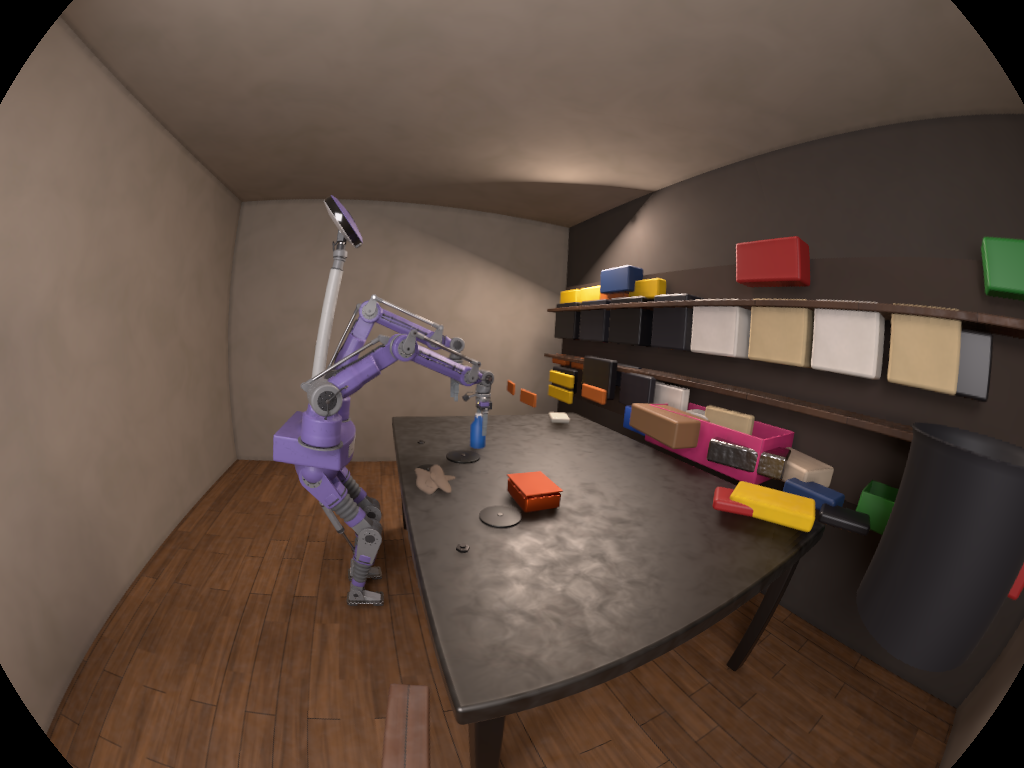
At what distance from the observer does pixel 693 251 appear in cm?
192.5

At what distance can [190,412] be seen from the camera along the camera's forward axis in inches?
69.35

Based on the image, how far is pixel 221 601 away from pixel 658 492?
198.9 centimetres

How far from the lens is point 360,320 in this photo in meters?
1.428

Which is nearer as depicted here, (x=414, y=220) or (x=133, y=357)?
(x=133, y=357)

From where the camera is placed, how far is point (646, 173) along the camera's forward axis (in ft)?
6.351

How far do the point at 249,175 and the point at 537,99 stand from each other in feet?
7.066

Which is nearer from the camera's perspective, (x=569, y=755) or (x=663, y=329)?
(x=569, y=755)

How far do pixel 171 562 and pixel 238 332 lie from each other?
2.051 meters

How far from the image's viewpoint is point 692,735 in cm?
64.4

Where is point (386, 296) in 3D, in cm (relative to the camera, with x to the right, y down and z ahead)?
(-110.3, -76.9, 289.5)

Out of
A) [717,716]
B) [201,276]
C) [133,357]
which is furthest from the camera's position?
[201,276]

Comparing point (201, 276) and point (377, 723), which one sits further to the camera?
point (201, 276)

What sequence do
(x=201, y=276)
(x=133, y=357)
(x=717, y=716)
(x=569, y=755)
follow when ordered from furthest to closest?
(x=201, y=276)
(x=133, y=357)
(x=717, y=716)
(x=569, y=755)

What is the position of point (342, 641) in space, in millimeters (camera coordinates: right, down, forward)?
(-694, 1054, 1051)

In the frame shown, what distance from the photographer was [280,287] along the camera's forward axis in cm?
253.2

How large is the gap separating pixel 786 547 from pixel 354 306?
3217 millimetres

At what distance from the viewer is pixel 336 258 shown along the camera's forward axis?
1.166 m

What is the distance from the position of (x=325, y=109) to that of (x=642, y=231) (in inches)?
89.30

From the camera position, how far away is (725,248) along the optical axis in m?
1.687

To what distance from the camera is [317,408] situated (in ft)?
3.398

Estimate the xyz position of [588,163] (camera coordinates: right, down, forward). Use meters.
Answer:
(0.495, -1.427, 1.933)

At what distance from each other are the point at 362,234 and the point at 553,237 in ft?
6.111
